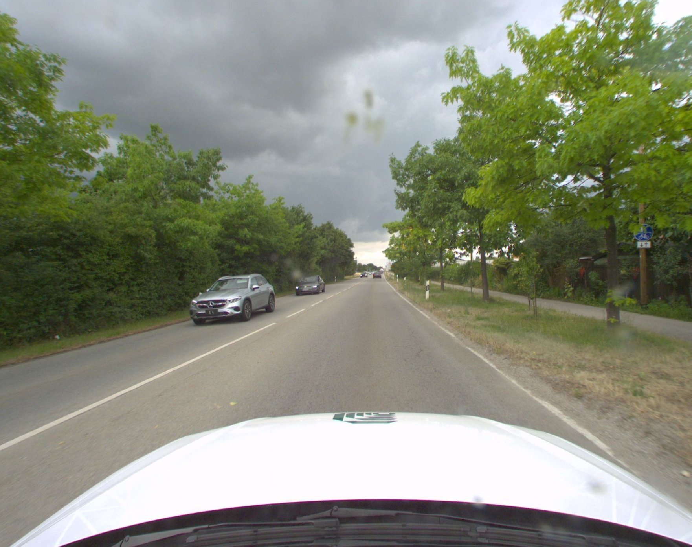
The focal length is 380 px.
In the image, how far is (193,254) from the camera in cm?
1971

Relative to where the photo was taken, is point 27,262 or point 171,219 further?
point 171,219

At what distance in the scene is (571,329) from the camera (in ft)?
26.1

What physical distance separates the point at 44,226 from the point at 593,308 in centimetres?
1958

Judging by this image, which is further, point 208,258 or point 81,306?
point 208,258

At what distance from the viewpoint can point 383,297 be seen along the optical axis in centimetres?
2141

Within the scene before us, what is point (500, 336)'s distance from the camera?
295 inches

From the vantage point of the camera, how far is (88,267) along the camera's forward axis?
12.8 m

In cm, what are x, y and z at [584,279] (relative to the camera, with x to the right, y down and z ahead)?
(1127, 26, 1758)

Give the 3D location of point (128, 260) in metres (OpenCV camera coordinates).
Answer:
(-8.11, -0.47, 14.54)

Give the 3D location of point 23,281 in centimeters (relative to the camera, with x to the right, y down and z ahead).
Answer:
(-869, 20, 1063)

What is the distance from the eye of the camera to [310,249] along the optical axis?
43.3m

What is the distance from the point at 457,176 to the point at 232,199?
21.2 m

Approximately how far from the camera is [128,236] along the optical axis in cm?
1462

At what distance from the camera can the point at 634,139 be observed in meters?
4.87

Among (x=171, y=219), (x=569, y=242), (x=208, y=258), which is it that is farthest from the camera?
(x=208, y=258)

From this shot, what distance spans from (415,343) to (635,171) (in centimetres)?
464

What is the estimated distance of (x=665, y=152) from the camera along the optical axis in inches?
244

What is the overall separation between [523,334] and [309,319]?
21.5 feet

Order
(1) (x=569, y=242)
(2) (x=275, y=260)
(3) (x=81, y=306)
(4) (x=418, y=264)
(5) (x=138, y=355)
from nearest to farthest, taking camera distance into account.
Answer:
(5) (x=138, y=355)
(3) (x=81, y=306)
(1) (x=569, y=242)
(2) (x=275, y=260)
(4) (x=418, y=264)

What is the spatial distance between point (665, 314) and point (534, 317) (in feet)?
18.2

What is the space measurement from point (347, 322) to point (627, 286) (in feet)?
37.1

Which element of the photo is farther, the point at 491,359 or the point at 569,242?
the point at 569,242
